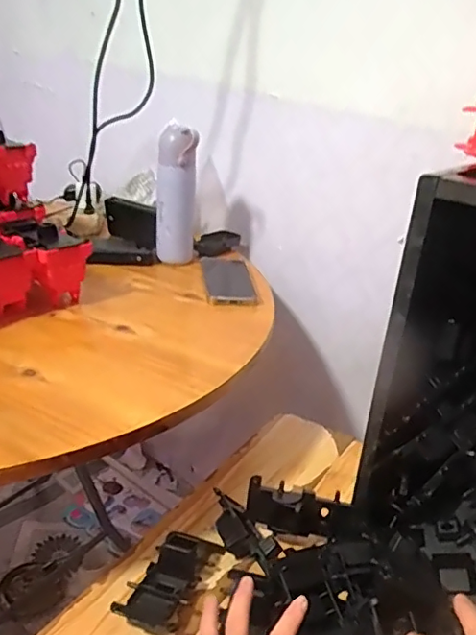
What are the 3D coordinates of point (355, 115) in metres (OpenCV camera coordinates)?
(0.194, -0.323, 0.946)

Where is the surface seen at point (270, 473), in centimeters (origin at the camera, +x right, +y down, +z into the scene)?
(4.7, 23.0, 76.6)

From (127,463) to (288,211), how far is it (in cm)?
87.3

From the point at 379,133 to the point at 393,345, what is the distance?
483mm

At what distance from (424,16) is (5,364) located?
74.7 cm

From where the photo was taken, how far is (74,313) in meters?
0.782

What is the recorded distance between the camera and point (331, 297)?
102.8 centimetres

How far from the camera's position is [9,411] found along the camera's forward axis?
0.558m

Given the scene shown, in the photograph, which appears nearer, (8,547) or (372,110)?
(372,110)

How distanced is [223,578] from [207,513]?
0.108 m

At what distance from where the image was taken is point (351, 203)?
0.959 m

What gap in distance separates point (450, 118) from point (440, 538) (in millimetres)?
613

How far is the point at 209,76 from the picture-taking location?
1455 mm

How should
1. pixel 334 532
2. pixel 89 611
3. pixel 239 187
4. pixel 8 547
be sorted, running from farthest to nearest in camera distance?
pixel 8 547 > pixel 239 187 > pixel 334 532 > pixel 89 611

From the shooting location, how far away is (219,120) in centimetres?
111.1

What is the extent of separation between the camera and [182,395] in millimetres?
605

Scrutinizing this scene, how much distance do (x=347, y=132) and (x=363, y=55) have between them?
0.365 feet

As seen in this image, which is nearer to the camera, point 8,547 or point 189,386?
point 189,386

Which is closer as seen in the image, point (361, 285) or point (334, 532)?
point (334, 532)

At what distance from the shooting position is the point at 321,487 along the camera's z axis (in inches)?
28.83

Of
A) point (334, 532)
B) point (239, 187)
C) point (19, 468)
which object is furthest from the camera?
point (239, 187)

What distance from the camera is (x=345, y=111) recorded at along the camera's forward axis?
95.7 cm

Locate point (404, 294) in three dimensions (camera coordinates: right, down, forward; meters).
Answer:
(0.165, -0.019, 0.541)
